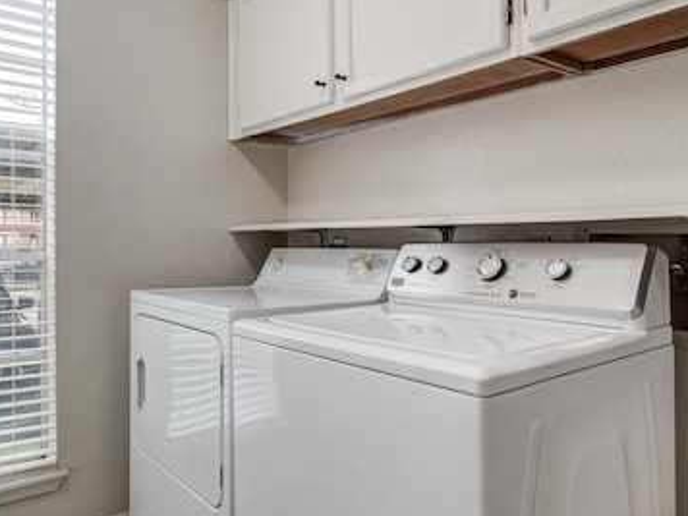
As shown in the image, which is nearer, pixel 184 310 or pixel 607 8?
pixel 607 8

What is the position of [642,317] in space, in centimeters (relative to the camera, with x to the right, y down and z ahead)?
(62, 12, 122)

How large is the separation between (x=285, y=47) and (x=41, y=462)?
1.79 meters

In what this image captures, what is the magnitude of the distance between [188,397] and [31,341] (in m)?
0.72

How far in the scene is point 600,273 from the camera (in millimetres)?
1315

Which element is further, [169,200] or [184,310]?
[169,200]

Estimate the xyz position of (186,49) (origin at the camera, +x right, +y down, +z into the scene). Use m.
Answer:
(-0.69, -0.90, 2.22)

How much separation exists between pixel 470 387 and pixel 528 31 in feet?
3.00

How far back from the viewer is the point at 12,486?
69.6 inches

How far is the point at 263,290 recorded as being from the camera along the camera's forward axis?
82.3 inches

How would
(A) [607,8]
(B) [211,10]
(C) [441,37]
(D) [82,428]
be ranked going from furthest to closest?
1. (B) [211,10]
2. (D) [82,428]
3. (C) [441,37]
4. (A) [607,8]

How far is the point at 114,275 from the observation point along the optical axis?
80.0 inches

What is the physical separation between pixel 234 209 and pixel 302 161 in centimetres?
40

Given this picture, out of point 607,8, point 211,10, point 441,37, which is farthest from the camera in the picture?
point 211,10

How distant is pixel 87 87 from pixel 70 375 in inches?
43.1

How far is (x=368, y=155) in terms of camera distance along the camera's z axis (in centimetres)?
218

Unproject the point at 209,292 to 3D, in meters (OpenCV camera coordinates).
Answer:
(-0.51, 0.13, 1.97)

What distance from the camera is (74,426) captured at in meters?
1.93

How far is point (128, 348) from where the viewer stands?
2.06 m

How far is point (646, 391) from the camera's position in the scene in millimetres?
1198

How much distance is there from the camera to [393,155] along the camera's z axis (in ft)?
6.84

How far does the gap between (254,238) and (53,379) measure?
105 cm
